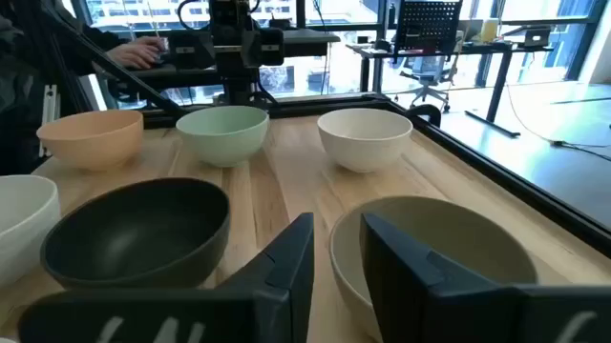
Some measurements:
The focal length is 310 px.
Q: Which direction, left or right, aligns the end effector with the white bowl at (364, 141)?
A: Right
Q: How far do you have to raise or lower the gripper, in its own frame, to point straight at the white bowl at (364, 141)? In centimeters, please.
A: Down: 5.8 cm
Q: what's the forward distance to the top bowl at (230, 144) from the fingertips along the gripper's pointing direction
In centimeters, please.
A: Roughly 36.2 cm
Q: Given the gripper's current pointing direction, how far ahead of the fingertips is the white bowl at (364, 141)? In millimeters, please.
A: Roughly 329 mm
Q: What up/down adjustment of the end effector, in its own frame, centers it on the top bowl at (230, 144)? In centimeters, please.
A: Down: 7.1 cm
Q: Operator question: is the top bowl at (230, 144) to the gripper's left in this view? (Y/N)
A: Y
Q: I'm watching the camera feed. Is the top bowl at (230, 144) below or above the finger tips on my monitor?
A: Above
